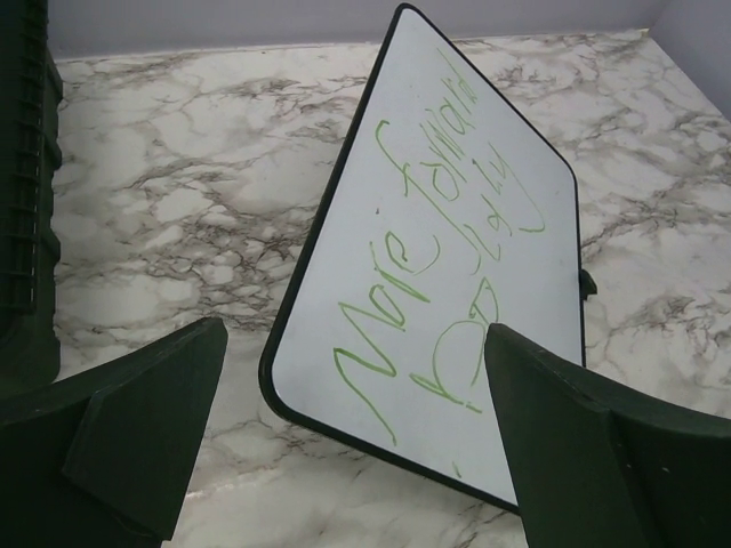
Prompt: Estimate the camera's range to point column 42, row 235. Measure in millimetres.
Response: 389 millimetres

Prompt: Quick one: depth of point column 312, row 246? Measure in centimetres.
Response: 26.8 centimetres

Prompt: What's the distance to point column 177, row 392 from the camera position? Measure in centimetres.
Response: 11.4 centimetres

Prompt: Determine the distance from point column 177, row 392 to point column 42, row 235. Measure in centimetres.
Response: 37.0 centimetres

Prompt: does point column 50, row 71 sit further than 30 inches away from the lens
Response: no

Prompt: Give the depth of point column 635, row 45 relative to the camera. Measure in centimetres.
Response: 79.0 centimetres

